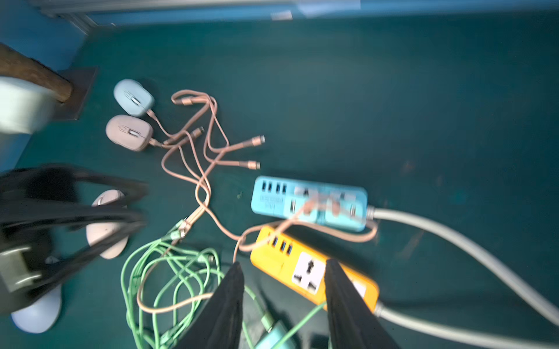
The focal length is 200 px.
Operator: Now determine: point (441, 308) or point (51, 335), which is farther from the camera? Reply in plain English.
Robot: Comparing how far point (441, 308) and point (51, 335) are from the camera, the farther is point (51, 335).
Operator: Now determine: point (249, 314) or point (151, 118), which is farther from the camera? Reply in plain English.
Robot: Comparing how far point (249, 314) and point (151, 118) are from the camera, the farther is point (151, 118).
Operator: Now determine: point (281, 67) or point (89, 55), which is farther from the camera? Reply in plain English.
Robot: Comparing how far point (281, 67) and point (89, 55) are from the camera, the farther is point (89, 55).
